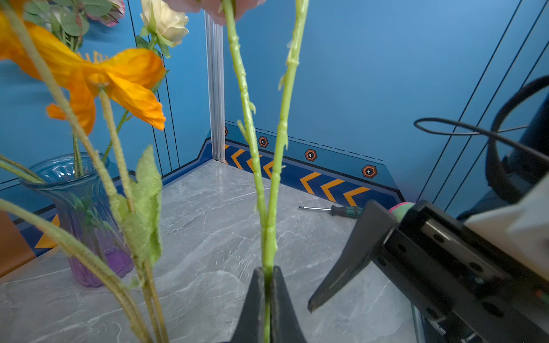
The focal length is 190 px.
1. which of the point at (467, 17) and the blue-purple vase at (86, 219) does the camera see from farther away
point at (467, 17)
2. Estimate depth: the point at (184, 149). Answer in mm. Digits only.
726
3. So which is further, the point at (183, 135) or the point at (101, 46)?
point at (183, 135)
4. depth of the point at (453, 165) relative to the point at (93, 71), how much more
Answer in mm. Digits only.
421
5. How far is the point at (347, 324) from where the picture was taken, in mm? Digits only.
348
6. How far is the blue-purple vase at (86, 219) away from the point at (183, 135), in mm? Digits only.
430
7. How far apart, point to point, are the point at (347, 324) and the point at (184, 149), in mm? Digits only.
679
